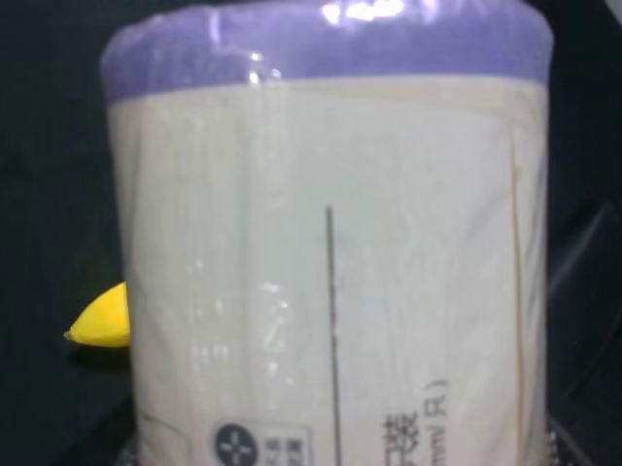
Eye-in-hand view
The depth of the point at (559, 108) minus the depth of the point at (19, 263) comes out to 0.102 meters.
From the look of it, the point at (41, 183) is 0.342 meters from the camera.
The point at (41, 183) and the point at (19, 263) sit about 0.048 meters from each other.
The 3D distance between the point at (1, 351) and the point at (36, 379) comes to 0.023 meters.
